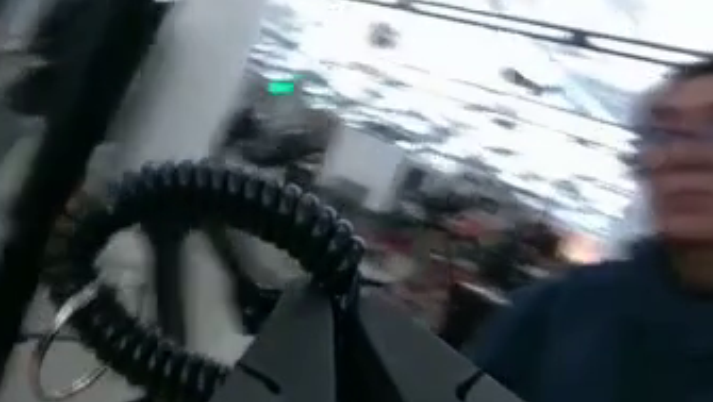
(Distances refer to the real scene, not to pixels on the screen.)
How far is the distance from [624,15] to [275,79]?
1.943 metres

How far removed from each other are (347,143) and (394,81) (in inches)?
17.72

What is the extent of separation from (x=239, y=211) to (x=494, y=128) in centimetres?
394.3

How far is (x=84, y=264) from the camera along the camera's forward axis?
11.2 cm

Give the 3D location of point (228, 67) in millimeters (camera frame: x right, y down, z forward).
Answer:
(-637, -664, 3363)

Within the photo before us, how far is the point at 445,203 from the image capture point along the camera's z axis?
3.976 meters

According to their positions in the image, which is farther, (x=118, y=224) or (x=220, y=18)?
(x=220, y=18)

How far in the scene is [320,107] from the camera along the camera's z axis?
4.162 metres

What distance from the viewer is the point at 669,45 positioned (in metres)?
3.615

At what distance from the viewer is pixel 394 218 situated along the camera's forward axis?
13.186 feet

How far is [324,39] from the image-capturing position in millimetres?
4094

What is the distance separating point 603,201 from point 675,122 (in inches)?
128.29

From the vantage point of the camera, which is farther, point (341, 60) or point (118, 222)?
point (341, 60)

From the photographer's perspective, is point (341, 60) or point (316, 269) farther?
point (341, 60)

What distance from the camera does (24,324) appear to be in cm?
62.7

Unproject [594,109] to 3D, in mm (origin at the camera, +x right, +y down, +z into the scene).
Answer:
(1250, -487, 3796)

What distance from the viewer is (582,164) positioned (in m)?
3.832
